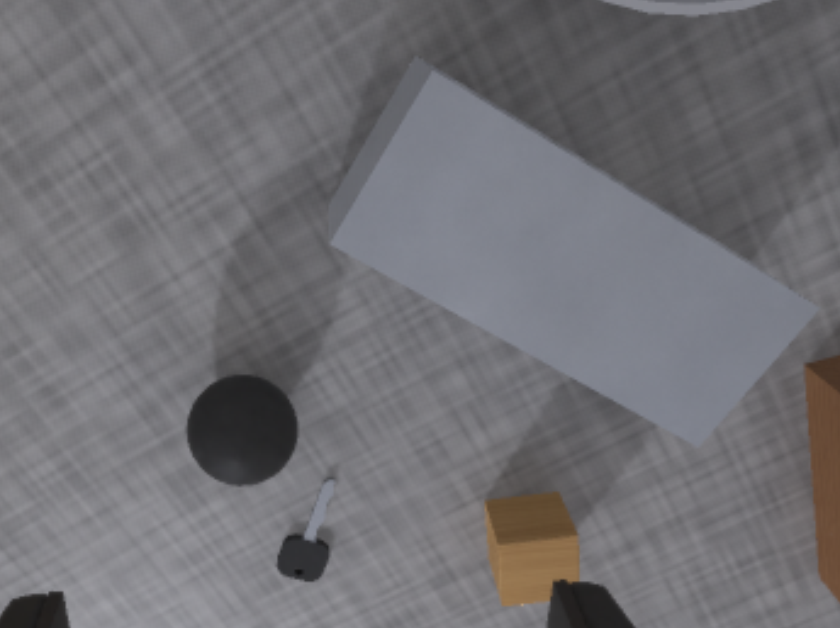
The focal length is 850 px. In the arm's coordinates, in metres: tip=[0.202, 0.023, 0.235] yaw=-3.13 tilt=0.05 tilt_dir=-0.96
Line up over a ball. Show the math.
Ball: pixel (242, 429)
Where the gripper would land: (317, 208)
Error right in the image ≈ -0.027 m
Error up in the image ≈ -0.071 m
Image right, in the arm's axes = (cos(yaw), sin(yaw)) = (cos(-3.13), sin(-3.13)) = (-1.000, -0.012)
Image up, in the arm's axes = (-sin(yaw), cos(yaw)) = (0.012, -1.000)
Move = error right × image right + error up × image up = -0.027 × (-1.000, -0.012) + (-0.071) × (0.012, -1.000) = (0.026, 0.071) m
New position = tip + move = (0.202, 0.023) + (0.026, 0.071) = (0.228, 0.094) m
Length of the move = √(0.026² + 0.071²) = 0.076 m
Lined up before the move (within 0.02 m)? 0.076 ≥ 0.02, so no
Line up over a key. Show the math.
Key: pixel (308, 544)
Where the gripper would land: (317, 208)
Error right in the image ≈ -0.005 m
Error up in the image ≈ -0.148 m
Image right, in the arm's axes = (cos(yaw), sin(yaw)) = (cos(-3.13), sin(-3.13)) = (-1.000, -0.012)
Image up, in the arm's axes = (-sin(yaw), cos(yaw)) = (0.012, -1.000)
Move = error right × image right + error up × image up = -0.005 × (-1.000, -0.012) + (-0.148) × (0.012, -1.000) = (0.003, 0.148) m
New position = tip + move = (0.202, 0.023) + (0.003, 0.148) = (0.205, 0.171) m
Length of the move = √(0.003² + 0.148²) = 0.148 m
Lined up before the move (within 0.02 m)? 0.148 ≥ 0.02, so no
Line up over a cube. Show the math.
Cube: pixel (532, 546)
Where the gripper would land: (317, 208)
Error right in the image ≈ 0.085 m
Error up in the image ≈ -0.128 m
Image right, in the arm's axes = (cos(yaw), sin(yaw)) = (cos(-3.13), sin(-3.13)) = (-1.000, -0.012)
Image up, in the arm's axes = (-sin(yaw), cos(yaw)) = (0.012, -1.000)
Move = error right × image right + error up × image up = 0.085 × (-1.000, -0.012) + (-0.128) × (0.012, -1.000) = (-0.087, 0.127) m
New position = tip + move = (0.202, 0.023) + (-0.087, 0.127) = (0.115, 0.150) m
Length of the move = √((-0.087)² + 0.127²) = 0.154 m
Lined up before the move (within 0.02 m)? 0.154 ≥ 0.02, so no
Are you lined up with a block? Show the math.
Block: pixel (558, 256)
Where the gripper would land: (317, 208)
Error right in the image ≈ 0.077 m
Error up in the image ≈ -0.004 m
Image right, in the arm's axes = (cos(yaw), sin(yaw)) = (cos(-3.13), sin(-3.13)) = (-1.000, -0.012)
Image up, in the arm's axes = (-sin(yaw), cos(yaw)) = (0.012, -1.000)
Move = error right × image right + error up × image up = 0.077 × (-1.000, -0.012) + (-0.004) × (0.012, -1.000) = (-0.077, 0.003) m
New position = tip + move = (0.202, 0.023) + (-0.077, 0.003) = (0.125, 0.026) m
Length of the move = √((-0.077)² + 0.003²) = 0.077 m
Lined up (within 0.02 m)? 0.077 ≥ 0.02, so no
